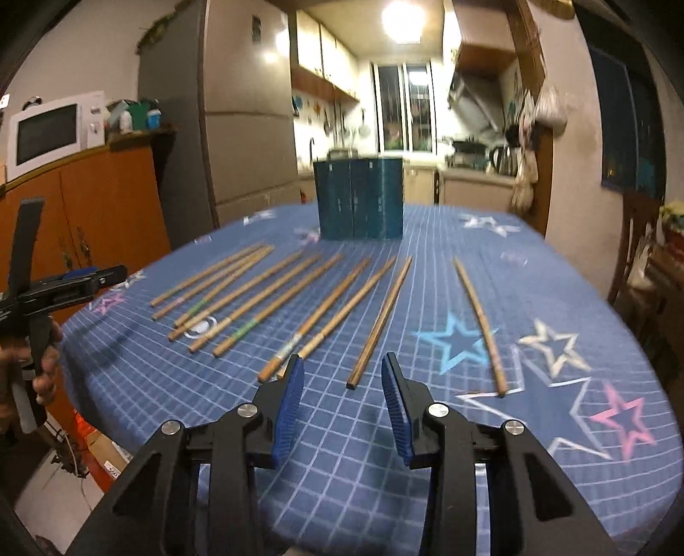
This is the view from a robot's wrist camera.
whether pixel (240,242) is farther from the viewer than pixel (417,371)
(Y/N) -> Y
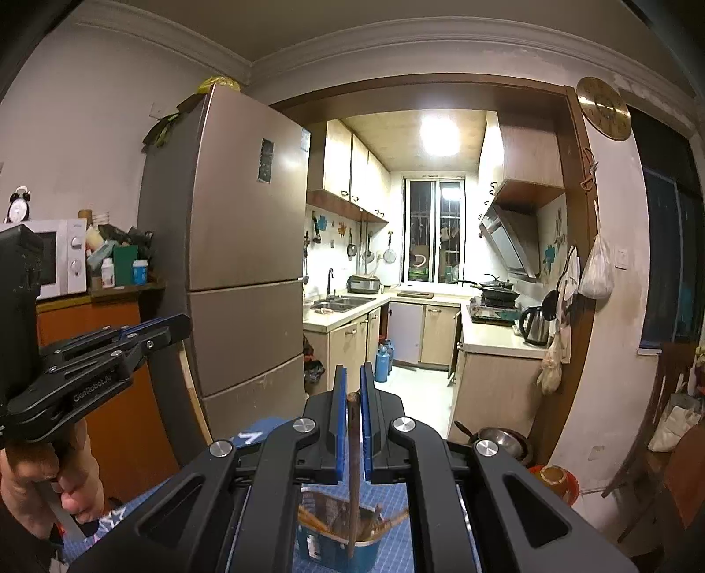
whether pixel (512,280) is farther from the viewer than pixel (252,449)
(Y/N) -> Y
